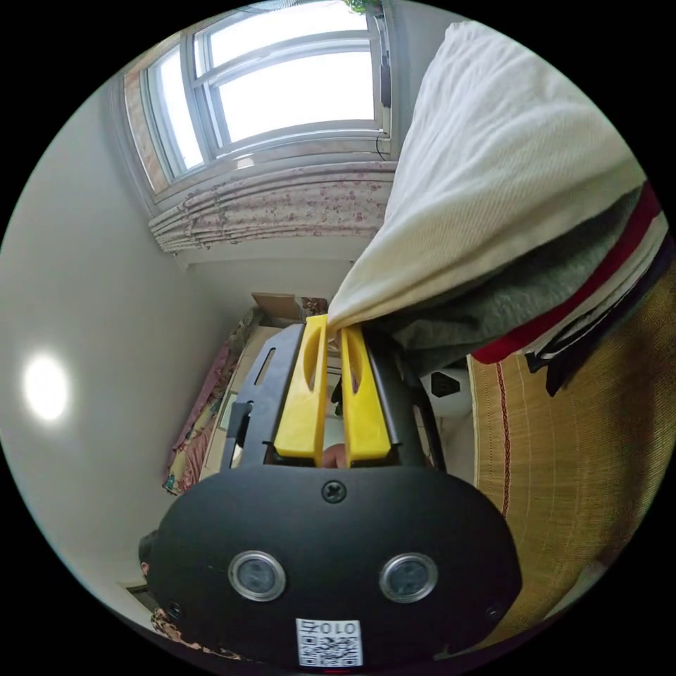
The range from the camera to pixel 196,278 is 1959 millimetres.
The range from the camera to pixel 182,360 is 1921 millimetres.
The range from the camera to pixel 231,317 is 2676 millimetres.
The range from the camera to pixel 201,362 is 2213 millimetres.
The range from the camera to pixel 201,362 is 2221 millimetres.
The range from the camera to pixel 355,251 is 1524 millimetres.
